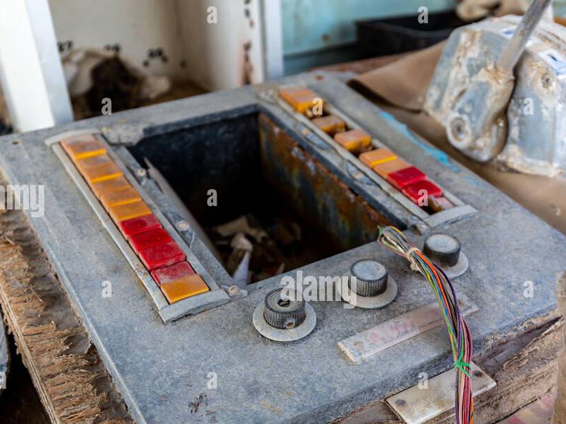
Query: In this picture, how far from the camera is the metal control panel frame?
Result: about 26.8in
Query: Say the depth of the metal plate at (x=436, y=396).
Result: about 26.6in
